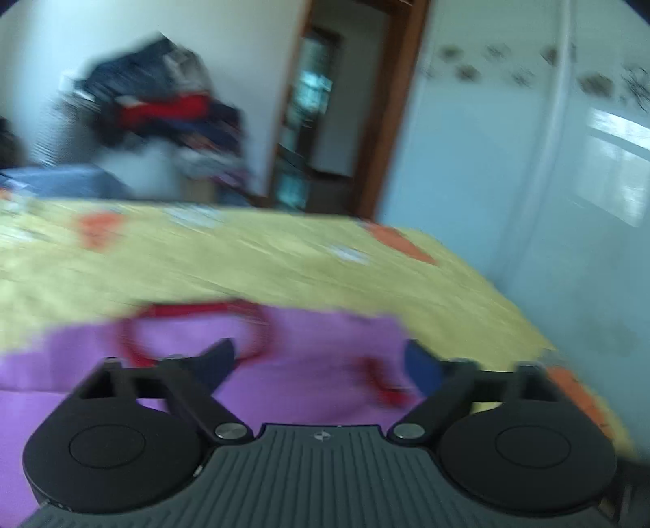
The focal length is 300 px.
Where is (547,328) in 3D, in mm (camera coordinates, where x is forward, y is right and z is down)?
(600, 576, 140)

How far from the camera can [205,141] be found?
1.637 m

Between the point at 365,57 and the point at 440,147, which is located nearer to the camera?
the point at 440,147

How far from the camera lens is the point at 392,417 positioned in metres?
0.232

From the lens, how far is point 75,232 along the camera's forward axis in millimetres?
375

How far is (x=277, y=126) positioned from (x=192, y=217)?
191.0cm

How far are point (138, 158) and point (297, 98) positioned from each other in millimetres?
2897

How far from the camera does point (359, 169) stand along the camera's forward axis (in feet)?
8.146

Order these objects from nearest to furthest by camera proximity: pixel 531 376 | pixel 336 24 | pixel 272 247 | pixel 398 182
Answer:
1. pixel 531 376
2. pixel 272 247
3. pixel 398 182
4. pixel 336 24

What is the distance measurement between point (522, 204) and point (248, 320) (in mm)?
785

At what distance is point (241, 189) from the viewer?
206.9 cm

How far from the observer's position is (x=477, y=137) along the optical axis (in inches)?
33.55

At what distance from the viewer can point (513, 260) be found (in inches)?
28.72

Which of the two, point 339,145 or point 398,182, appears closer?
point 398,182

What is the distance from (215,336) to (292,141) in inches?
163.06

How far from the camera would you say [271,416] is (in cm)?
21.9

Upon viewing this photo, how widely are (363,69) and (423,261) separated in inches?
149.30

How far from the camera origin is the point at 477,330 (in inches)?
15.15

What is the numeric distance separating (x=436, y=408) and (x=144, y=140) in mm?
1945

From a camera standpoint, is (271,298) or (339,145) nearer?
(271,298)

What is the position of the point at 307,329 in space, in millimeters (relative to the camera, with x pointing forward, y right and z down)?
(323, -14, 60)

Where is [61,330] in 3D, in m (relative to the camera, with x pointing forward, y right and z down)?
(0.208, -0.246, 0.054)

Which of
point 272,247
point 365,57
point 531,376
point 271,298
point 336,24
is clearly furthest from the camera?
point 365,57
